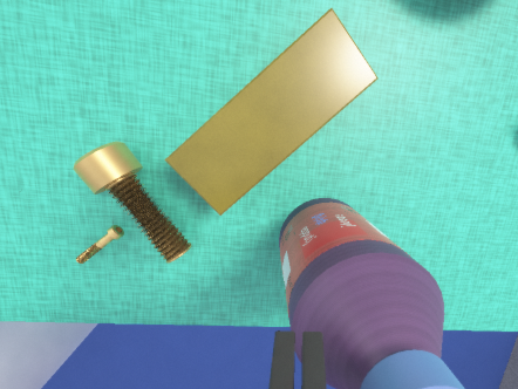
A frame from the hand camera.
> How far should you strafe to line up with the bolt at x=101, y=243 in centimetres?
13.4 left
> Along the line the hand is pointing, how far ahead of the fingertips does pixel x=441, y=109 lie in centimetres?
14.8
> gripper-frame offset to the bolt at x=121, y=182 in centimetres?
10.7 left, 2.7 up, 9.2 forward
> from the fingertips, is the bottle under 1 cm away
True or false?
False.
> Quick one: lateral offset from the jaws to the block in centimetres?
1.4 left
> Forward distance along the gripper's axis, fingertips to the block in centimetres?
8.8
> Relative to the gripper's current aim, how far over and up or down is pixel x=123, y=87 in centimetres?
10.9 left, 7.8 up
